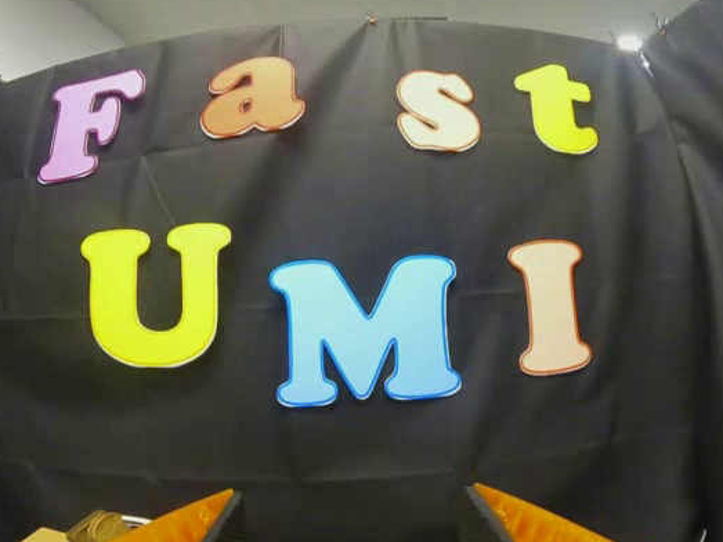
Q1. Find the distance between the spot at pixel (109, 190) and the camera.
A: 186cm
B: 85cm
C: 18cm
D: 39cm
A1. B

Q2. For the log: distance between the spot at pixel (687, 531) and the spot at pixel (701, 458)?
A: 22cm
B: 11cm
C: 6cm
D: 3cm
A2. A

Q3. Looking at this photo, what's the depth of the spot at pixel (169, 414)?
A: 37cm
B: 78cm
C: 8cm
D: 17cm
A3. B

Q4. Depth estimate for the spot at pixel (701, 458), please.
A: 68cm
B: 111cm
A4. A

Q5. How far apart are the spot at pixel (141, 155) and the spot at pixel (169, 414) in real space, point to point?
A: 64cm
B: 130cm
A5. A

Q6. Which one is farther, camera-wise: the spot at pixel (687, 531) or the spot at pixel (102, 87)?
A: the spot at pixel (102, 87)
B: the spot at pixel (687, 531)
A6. A

